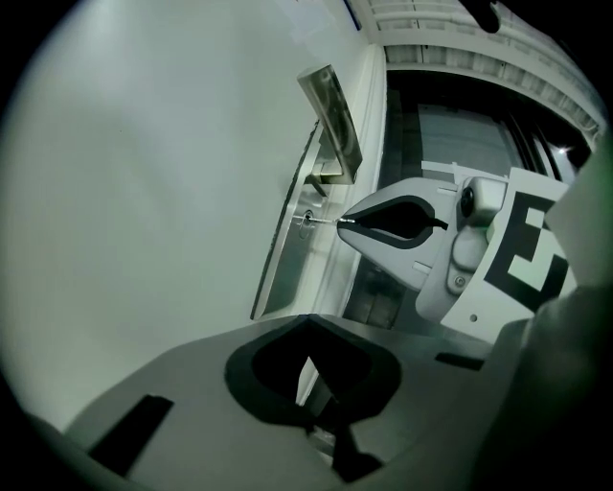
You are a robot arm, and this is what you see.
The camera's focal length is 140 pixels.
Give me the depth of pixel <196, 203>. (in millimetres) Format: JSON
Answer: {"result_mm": 84}
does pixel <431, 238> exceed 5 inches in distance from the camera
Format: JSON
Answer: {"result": false}
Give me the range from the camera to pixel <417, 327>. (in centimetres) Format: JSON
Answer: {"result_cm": 46.1}
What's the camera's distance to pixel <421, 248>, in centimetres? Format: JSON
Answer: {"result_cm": 9.0}
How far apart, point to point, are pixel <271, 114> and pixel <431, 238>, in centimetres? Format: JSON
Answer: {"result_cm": 17.7}
